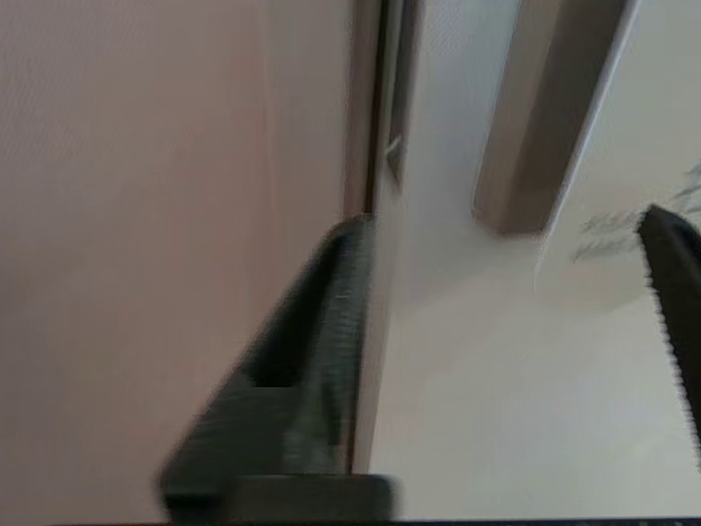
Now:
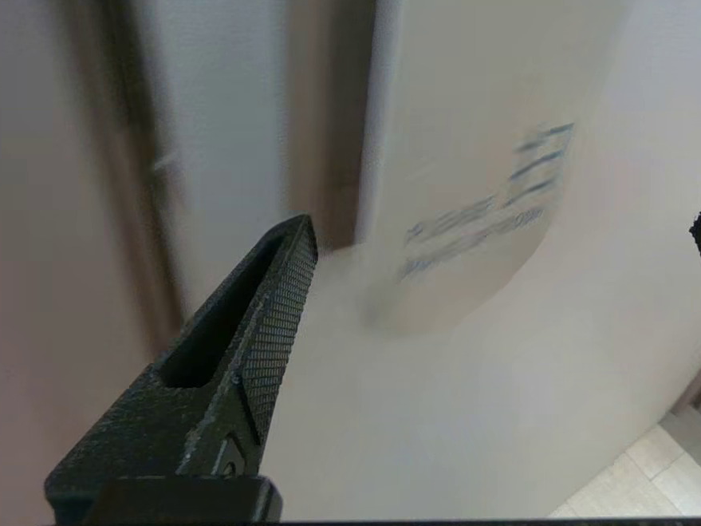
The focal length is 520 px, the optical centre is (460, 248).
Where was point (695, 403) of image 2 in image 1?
out of view
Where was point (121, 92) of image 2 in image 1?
[370, 88]
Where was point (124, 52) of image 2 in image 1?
[381, 58]
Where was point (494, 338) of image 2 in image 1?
[615, 363]
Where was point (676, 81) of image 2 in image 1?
out of view
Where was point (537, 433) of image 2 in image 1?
[639, 475]
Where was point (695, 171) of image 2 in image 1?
out of view
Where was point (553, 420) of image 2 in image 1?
[659, 467]
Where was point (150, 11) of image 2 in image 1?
[408, 30]
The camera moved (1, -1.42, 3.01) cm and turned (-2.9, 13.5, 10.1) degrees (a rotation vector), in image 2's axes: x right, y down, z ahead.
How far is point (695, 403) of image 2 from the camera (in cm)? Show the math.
Same point in image 1: out of view, so can't triangulate
Depth by eye ≈ 111.8 cm
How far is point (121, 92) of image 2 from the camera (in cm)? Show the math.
Same point in image 1: (370, 88)
Lens distortion: small
Without the rotation = (370, 88) rotated by (2.9, -13.5, -10.1) degrees = (201, 76)
Shift in x = 201 - 121 = 80 px
Pixels from centre = 201 - 460 = -259 px
Depth = (focal length * move right - pixels from centre * move ahead) / shift = (520 * 1 - (-259) * 3.01) / 80 = (520 - (-779.59)) / 80 = 1299.59 / 80 = 16.2 cm
